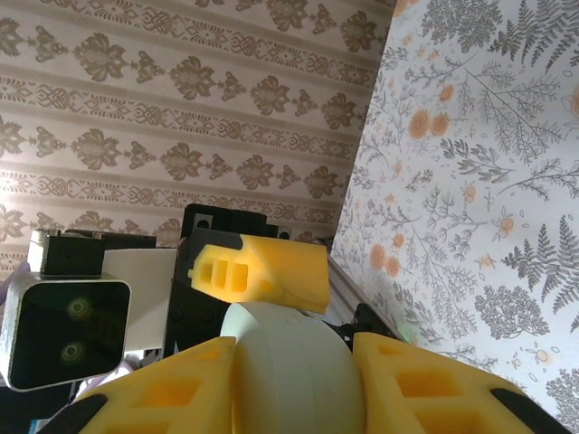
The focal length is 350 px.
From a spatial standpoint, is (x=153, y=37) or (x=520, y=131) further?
(x=153, y=37)

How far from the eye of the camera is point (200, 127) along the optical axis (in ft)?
2.004

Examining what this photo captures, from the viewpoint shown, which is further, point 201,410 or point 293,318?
point 293,318

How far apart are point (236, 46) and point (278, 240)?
1.787 ft

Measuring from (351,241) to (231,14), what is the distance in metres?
0.425

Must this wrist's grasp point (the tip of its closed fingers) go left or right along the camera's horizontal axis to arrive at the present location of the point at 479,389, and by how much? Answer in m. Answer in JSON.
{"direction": "right", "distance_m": 0.033}

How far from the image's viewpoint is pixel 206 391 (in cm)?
6.5

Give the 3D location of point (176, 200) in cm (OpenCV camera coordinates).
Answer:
(-21.0, -3.0, 64.3)

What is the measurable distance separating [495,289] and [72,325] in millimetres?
363

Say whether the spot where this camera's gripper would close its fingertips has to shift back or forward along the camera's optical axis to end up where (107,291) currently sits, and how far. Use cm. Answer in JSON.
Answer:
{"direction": "forward", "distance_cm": 5.7}

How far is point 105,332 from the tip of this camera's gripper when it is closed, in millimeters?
101

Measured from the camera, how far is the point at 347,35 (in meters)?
0.630

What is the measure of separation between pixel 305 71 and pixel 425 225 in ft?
1.167

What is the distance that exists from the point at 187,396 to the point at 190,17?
2.003 ft

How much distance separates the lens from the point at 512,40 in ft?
1.182

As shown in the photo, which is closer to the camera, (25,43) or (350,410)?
(350,410)

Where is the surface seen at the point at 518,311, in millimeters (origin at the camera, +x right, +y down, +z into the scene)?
(213, 89, 328)

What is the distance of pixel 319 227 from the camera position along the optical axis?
0.755 m

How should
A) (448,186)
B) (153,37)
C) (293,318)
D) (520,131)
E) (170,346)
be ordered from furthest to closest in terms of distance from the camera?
1. (153,37)
2. (448,186)
3. (520,131)
4. (170,346)
5. (293,318)

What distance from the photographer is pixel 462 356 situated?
38.1cm

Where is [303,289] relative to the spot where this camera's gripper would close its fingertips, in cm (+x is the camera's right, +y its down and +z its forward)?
(0.2, -1.2, 1.9)

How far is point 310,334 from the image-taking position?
85 millimetres

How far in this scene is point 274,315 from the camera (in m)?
0.091

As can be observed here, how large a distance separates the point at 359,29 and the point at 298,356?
2.217 ft

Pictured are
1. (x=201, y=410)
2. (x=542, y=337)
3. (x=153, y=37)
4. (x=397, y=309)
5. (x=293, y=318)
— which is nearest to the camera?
(x=201, y=410)

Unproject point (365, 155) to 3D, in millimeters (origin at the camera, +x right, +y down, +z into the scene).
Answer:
(126, -104, 605)

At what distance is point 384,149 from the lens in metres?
0.555
